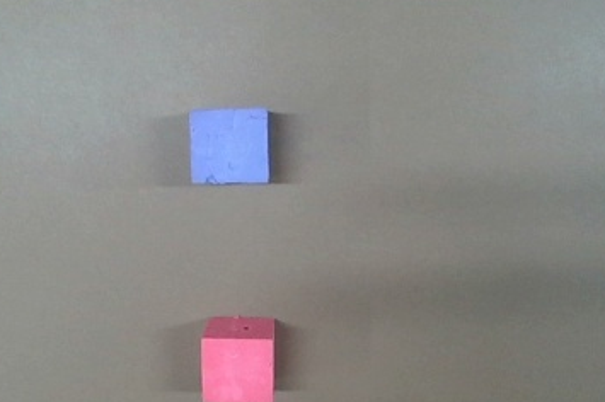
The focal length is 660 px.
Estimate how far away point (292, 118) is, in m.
0.58
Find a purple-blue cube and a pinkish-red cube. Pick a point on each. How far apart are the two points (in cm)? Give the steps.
Purple-blue cube: pixel (230, 138), depth ≈ 52.4 cm
Pinkish-red cube: pixel (237, 343), depth ≈ 55.1 cm
Gap across the image ≈ 16.7 cm
Depth gap = 55.1 − 52.4 = 2.7 cm
Straight-line distance = √(gap across the image² + depth gap²) = √(16.7² + 2.7²) = 16.9 cm
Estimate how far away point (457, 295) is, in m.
0.59
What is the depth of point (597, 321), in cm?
59.1
